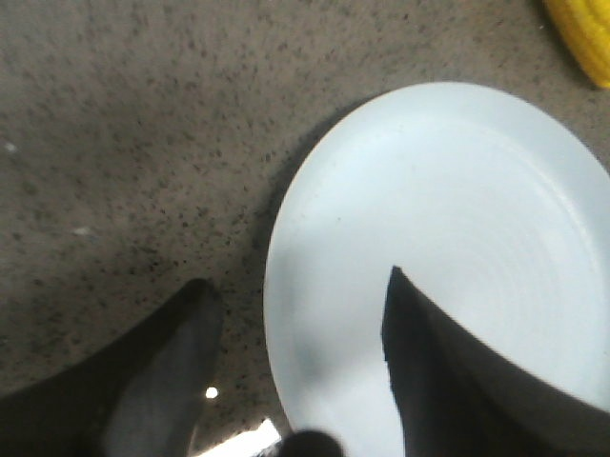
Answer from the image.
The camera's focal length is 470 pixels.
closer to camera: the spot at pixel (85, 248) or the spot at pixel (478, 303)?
the spot at pixel (85, 248)
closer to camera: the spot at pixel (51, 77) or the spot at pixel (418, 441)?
the spot at pixel (418, 441)
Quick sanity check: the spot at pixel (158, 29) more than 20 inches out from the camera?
no
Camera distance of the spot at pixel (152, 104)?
~7.1 inches
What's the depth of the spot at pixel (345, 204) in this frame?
~7.5 inches
